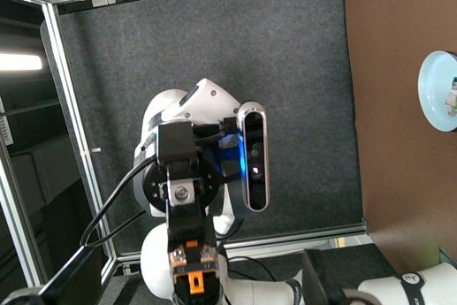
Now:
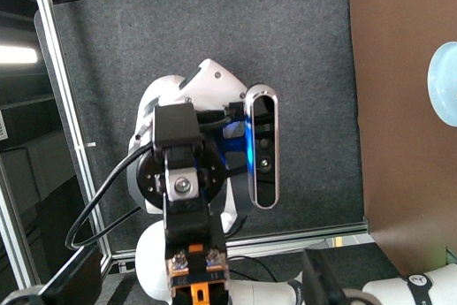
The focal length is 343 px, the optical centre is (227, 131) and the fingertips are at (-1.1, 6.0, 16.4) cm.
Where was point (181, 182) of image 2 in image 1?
[180, 190]
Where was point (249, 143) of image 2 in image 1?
[242, 154]
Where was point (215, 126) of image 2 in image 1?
[210, 140]
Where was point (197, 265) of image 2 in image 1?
[193, 257]
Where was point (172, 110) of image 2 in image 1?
[173, 129]
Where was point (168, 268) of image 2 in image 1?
[170, 260]
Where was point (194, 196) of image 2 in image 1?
[191, 202]
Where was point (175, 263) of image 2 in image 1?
[176, 256]
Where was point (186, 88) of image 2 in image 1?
[186, 105]
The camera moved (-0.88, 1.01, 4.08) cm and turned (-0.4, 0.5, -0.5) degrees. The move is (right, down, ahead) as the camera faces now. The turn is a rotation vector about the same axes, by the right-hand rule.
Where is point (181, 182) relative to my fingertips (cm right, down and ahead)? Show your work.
Same point in image 1: (180, 190)
Lens distortion: small
With the camera's turn undone = (180, 190) rotated by (0.4, -0.5, 0.5) degrees = (177, 187)
Disparity in y = 187 - 182 = 5 px, too small to triangulate
Depth: about 19.4 cm
Right of the camera = (x - centre x) * depth / focal length = (181 - 227) * 19.4 / 343 = -2.6 cm
Down from the camera = (y - centre y) * depth / focal length = (182 - 131) * 19.4 / 343 = 2.9 cm
Offset = (right, down, depth) - fingertips = (-2.6, 2.9, 19.4) - (-1.1, 6.0, 16.4) = (-1.5, -3.1, 3.0) cm
Would closing now pinch that exact spot? no
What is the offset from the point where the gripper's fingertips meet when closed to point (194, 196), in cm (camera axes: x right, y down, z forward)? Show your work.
Same point in image 1: (191, 202)
Lens distortion: small
With the camera's turn undone = (191, 202) rotated by (0.4, -0.5, 0.5) degrees = (187, 199)
Disparity in x = 187 - 194 = -7 px, too small to triangulate
Depth: about 19.5 cm
Right of the camera = (x - centre x) * depth / focal length = (194 - 227) * 19.5 / 343 = -1.9 cm
Down from the camera = (y - centre y) * depth / focal length = (196 - 131) * 19.5 / 343 = 3.7 cm
Offset = (right, down, depth) - fingertips = (-1.9, 3.7, 19.5) - (-1.1, 6.0, 16.4) = (-0.8, -2.3, 3.1) cm
Would closing now pinch that exact spot? no
